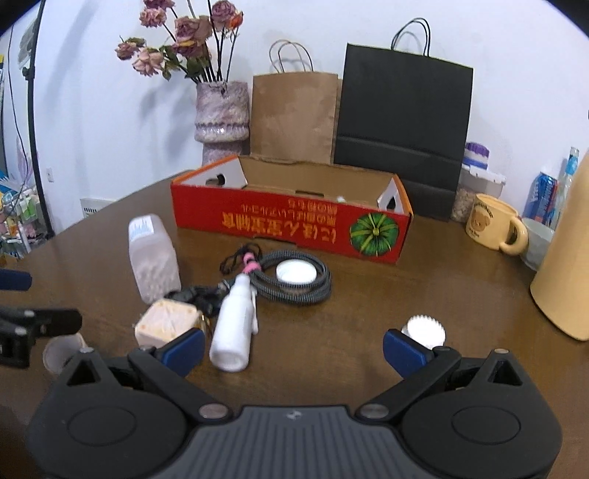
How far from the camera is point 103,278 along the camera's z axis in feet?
0.89

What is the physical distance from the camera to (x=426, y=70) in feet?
1.21

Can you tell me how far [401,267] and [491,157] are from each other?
449mm

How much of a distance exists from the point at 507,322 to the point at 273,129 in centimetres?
58.1

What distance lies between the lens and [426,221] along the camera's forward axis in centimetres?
48.7

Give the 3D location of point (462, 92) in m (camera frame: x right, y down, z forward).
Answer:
(0.311, -0.322, 0.361)

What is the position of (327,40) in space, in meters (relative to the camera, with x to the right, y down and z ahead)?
(0.073, -0.523, 0.473)

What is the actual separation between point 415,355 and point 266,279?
185 mm

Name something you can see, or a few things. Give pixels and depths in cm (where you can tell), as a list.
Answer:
- yellow mug (493,225): 38.9 cm
- cream plug adapter (166,324): 18.2 cm
- white spray bottle (236,324): 19.9 cm
- red cardboard box (287,221): 34.0 cm
- ribbed white cap (425,330): 21.5 cm
- coiled braided cable (297,298)

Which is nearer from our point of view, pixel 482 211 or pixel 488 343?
pixel 488 343

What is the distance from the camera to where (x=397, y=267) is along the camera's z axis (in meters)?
0.33

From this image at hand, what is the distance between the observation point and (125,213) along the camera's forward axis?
0.44 meters

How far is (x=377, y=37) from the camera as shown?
434 millimetres

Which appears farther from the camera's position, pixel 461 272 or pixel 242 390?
pixel 461 272

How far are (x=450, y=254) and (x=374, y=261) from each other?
0.14m

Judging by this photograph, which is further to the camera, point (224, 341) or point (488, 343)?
point (488, 343)

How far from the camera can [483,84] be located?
40.8cm

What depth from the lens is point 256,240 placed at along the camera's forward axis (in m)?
0.36
